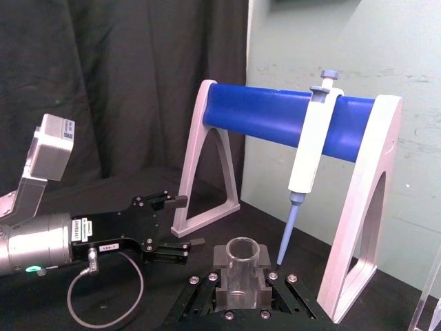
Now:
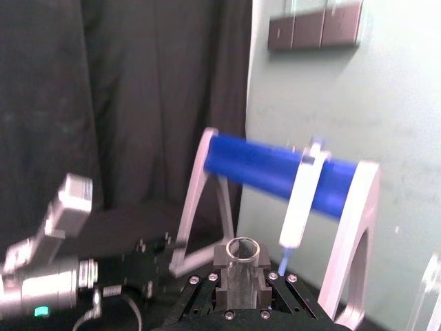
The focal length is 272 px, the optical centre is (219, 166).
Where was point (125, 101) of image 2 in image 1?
[116, 59]
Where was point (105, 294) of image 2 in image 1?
[101, 251]
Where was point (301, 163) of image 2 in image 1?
[311, 99]
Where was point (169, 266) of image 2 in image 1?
[171, 226]
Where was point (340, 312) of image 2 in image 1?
[352, 266]
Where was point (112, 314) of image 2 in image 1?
[112, 274]
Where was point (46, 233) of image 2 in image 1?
[24, 176]
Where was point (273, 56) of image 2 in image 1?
[274, 7]
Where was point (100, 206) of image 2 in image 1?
[98, 173]
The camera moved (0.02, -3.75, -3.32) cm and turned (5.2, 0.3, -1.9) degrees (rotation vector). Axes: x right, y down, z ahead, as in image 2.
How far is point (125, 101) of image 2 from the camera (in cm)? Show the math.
Match in image 1: (116, 59)
Lens distortion: small
Corrected for the turn = (116, 59) rotated by (-5.2, -0.3, 1.9) degrees = (121, 83)
Parallax in y = 83 - 101 = -18 px
Pixels from centre = 83 - 166 = -83 px
Depth = (focal length × move down - pixels from centre × move ahead) / parallax = (272 × (-3.75) - (-83) × (-3.32)) / (-18) = (-1020 - 275.56) / (-18) = -1295.56 / (-18) = 72.0 cm
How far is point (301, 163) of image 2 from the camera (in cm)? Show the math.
Match in image 1: (311, 99)
Lens distortion: small
Corrected for the turn = (311, 99) rotated by (-5.2, -0.3, 1.9) degrees = (310, 128)
Parallax in y = 128 - 163 = -35 px
Pixels from centre = 128 - 166 = -38 px
Depth = (focal length × move down - pixels from centre × move ahead) / parallax = (272 × (-3.75) - (-38) × (-3.32)) / (-35) = (-1020 - 126.16) / (-35) = -1146.16 / (-35) = 32.7 cm
